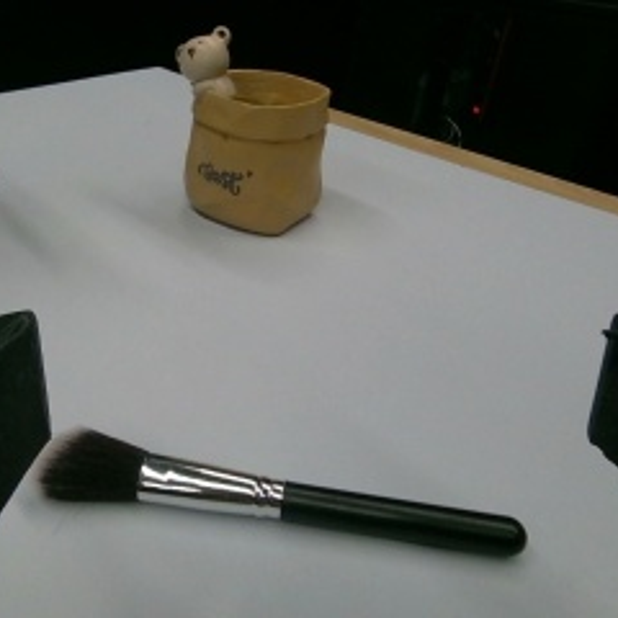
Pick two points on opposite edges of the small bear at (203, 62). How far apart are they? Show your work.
True size ≈ 2.6 cm
Edge pixels: (179, 64), (228, 61)
Size in pixels = √((228 − 179)² + (64 − 61)²) = 49 px
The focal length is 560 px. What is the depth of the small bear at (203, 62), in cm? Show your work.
Distance from the camera = focal length × true size ÷ size in pixels = 560 × 2.6 ÷ 49 = 29.7 cm
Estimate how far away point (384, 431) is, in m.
0.211
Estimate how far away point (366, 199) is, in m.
0.382
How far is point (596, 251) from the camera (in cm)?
33.8
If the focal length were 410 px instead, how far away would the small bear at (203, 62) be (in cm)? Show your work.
Distance from the camera = focal length × true size ÷ size in pixels = 410 × 2.6 ÷ 49 = 21.8 cm
